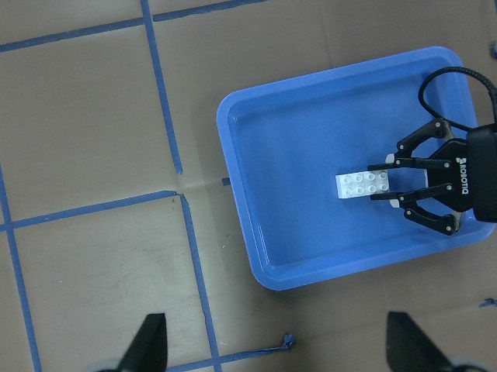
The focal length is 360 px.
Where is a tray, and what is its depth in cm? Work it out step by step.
Pixel: (296, 132)
Edge pixels: (333, 69), (379, 266)
Apparent size = sqrt((379 - 333)**2 + (266 - 69)**2) = 202 px
True size ~ 26.6 cm
Depth = focal length * true size / apparent size = 360 * 26.6 / 202 = 47.4 cm
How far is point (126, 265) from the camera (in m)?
0.493
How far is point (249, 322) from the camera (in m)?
0.497
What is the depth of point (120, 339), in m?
0.493
